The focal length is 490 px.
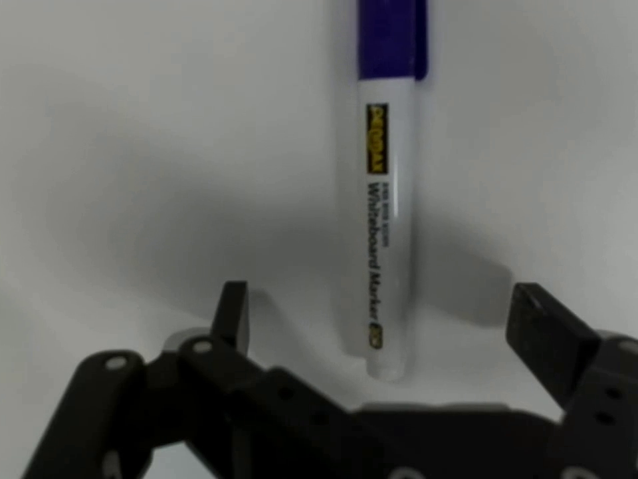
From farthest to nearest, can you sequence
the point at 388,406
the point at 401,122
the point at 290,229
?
the point at 388,406
the point at 290,229
the point at 401,122

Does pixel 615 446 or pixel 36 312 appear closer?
pixel 615 446

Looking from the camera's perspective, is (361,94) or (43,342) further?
(43,342)

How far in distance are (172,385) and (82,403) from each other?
21 mm

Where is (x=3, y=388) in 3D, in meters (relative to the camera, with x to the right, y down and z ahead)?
(-0.116, 0.055, 0.173)

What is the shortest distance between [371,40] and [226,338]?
0.09 meters

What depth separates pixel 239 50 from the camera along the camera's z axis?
0.14 meters

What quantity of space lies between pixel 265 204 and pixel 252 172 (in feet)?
0.04

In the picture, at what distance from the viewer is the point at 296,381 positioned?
95 millimetres

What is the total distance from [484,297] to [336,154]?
69mm

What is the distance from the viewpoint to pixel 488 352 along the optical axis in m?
0.17

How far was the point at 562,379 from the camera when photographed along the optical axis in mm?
135

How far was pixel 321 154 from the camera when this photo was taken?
15.1 cm

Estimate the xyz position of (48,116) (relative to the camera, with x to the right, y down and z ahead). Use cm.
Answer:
(-8.3, -3.8, 14.6)

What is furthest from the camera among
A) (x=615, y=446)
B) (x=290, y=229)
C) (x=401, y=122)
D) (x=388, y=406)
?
(x=388, y=406)

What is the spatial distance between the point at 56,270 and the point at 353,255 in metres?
0.10

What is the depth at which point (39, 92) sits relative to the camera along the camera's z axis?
14.4 centimetres

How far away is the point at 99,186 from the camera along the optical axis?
152mm

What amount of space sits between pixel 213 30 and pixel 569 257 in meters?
0.13

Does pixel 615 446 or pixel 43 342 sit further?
pixel 43 342

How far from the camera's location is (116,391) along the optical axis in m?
0.10

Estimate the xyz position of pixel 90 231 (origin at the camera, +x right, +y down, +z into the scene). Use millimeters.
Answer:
(-75, -3, 157)

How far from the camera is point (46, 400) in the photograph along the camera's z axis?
17.5cm
